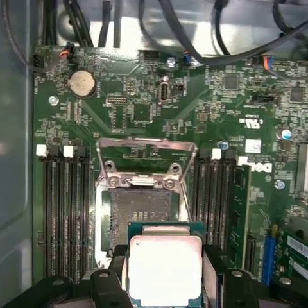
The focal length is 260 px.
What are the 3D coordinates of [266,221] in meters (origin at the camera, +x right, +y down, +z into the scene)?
(0.100, 0.060, 0.227)

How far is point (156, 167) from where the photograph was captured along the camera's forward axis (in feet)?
0.714

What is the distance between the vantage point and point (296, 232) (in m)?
0.194

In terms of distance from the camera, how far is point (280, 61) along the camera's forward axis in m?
0.219

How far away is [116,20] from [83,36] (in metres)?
0.032

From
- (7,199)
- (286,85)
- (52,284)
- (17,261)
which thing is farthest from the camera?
(286,85)

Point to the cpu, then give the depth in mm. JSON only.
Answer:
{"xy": [164, 266], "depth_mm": 146}

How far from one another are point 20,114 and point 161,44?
0.431ft

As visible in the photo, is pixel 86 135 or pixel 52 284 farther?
pixel 86 135

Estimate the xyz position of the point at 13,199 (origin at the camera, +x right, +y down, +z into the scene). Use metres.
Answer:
(-0.104, 0.034, 0.184)

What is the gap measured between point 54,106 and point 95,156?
2.10 inches

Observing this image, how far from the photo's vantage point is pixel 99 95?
0.211 meters

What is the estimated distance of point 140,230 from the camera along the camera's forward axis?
0.151 meters

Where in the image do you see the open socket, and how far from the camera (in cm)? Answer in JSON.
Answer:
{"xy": [140, 208], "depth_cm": 21.3}

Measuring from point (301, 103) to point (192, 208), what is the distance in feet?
0.434

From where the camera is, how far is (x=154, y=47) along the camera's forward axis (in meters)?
0.224

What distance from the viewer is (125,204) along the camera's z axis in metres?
0.213

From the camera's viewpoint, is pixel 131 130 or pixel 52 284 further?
pixel 131 130

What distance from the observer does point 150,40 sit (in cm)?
22.4
